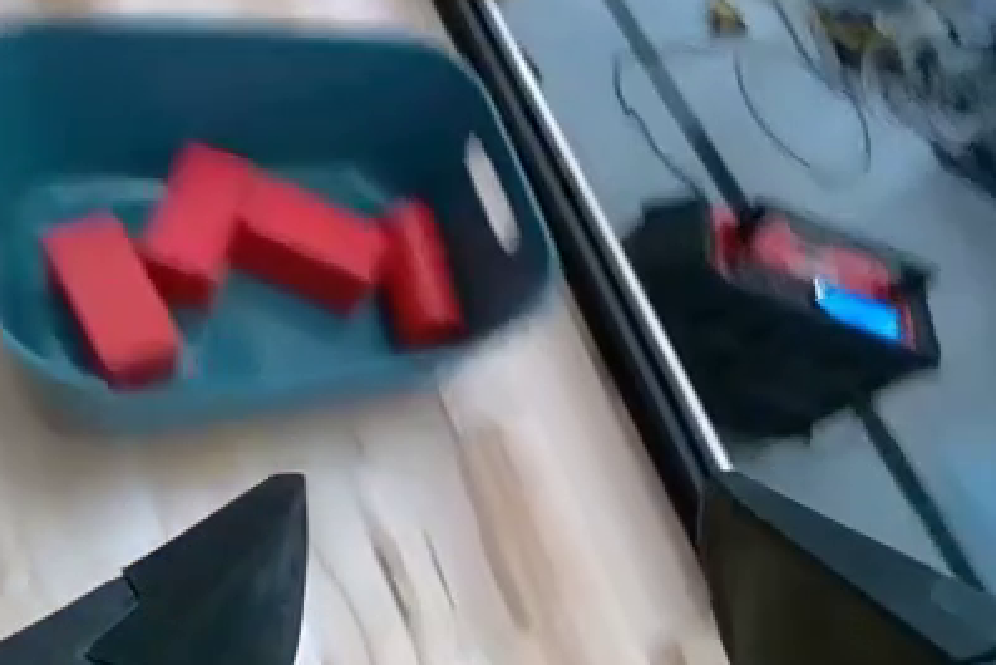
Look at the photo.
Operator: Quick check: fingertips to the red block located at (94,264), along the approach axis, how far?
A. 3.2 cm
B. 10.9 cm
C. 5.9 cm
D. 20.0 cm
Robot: D
